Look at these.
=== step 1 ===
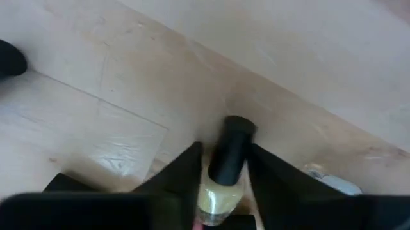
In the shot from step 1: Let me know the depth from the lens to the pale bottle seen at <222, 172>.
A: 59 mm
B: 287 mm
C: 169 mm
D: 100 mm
D
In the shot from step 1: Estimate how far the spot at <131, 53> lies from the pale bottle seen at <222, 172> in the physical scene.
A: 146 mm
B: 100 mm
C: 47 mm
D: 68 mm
D
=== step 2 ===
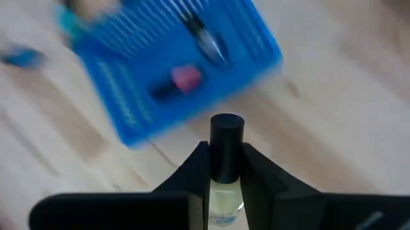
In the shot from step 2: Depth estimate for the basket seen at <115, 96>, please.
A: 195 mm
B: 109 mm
A
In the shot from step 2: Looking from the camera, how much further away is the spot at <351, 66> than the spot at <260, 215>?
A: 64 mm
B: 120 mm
B
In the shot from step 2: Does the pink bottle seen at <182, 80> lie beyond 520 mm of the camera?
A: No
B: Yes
A
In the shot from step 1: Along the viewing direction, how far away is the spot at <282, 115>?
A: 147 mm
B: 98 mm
B
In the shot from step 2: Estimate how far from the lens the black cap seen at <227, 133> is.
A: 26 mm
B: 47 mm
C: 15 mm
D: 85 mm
D
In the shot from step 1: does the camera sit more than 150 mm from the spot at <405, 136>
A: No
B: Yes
A
